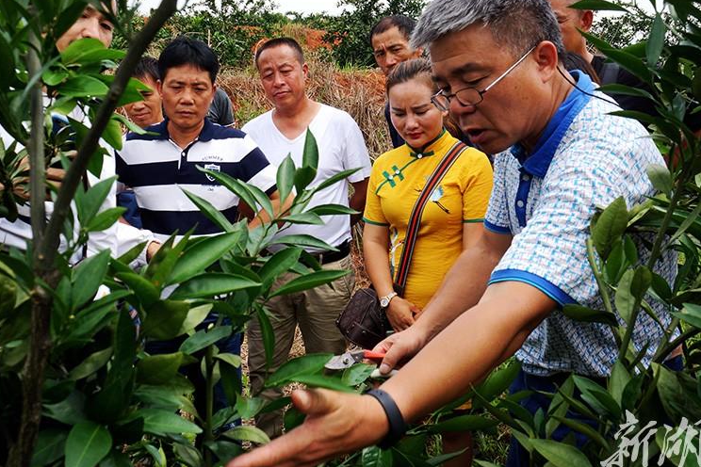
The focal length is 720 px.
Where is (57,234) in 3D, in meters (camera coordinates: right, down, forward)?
(-0.29, 0.00, 0.70)

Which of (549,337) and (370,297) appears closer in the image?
(549,337)

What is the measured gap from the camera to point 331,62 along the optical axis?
943 centimetres

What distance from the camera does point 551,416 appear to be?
3.61 ft

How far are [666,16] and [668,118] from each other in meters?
0.14

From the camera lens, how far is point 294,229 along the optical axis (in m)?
3.27

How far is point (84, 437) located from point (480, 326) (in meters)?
0.62

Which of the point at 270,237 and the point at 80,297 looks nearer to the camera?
the point at 80,297

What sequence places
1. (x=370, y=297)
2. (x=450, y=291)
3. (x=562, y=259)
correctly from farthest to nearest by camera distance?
1. (x=370, y=297)
2. (x=450, y=291)
3. (x=562, y=259)

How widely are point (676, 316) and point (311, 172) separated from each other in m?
0.55

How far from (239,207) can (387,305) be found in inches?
34.0

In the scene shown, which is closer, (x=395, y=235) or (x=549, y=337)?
(x=549, y=337)

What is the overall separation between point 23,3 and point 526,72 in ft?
3.07

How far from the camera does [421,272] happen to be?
277cm

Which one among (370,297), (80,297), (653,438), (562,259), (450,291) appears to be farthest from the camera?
(370,297)

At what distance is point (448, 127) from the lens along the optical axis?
2.99m

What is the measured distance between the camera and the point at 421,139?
9.28 feet

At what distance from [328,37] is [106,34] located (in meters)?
8.84

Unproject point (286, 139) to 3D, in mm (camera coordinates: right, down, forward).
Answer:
(-310, -457, 3485)

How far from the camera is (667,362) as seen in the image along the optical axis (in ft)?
5.26

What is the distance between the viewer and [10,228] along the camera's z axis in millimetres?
1804

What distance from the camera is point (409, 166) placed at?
2863mm

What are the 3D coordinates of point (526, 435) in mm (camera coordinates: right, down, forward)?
(294, 338, 1207)
